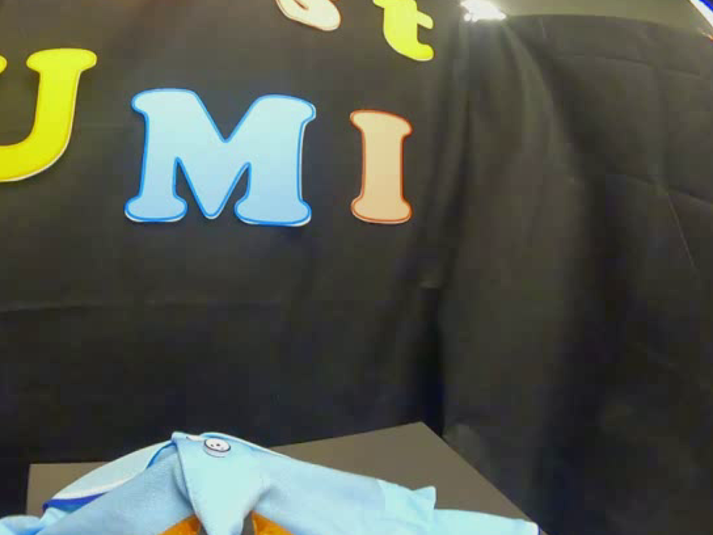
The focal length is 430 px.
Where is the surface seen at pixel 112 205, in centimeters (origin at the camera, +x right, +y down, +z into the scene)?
(-41.6, -14.5, 66.6)

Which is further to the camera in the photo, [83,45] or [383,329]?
[383,329]

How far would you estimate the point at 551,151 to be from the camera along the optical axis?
0.998 metres

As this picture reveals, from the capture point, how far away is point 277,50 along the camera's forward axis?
0.790 meters

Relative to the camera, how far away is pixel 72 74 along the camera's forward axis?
58.2cm

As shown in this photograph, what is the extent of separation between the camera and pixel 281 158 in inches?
32.68

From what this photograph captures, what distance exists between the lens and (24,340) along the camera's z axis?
592 millimetres

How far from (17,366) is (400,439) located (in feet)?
2.267

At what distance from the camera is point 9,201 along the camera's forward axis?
0.554m

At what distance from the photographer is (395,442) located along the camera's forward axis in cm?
38.7

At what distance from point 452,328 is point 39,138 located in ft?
3.382

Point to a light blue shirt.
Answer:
(333, 529)

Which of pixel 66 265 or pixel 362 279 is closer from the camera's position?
pixel 66 265

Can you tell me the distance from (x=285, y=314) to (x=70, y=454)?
1.914 ft

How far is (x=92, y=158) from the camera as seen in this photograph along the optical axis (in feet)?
2.075

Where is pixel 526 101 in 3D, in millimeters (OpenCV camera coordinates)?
(497, -536, 1036)

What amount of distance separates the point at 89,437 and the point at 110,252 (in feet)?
1.461
